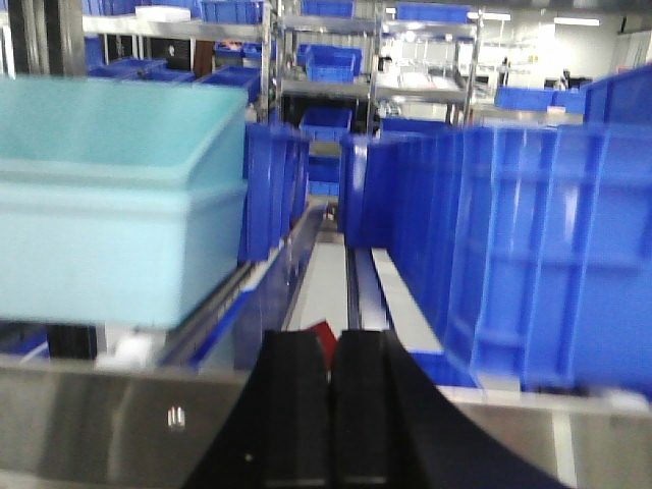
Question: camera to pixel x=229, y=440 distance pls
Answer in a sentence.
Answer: The distance from the camera to pixel x=229, y=440 is 3.1 inches.

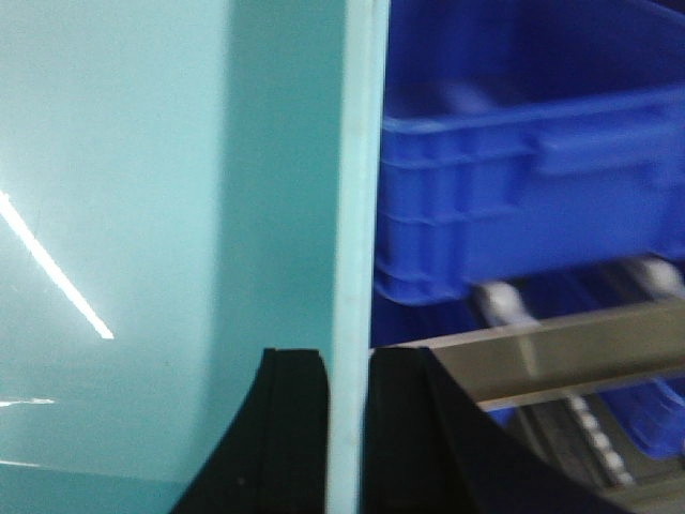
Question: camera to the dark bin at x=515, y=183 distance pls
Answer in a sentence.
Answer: The distance from the camera to the dark bin at x=515, y=183 is 15.7 inches.

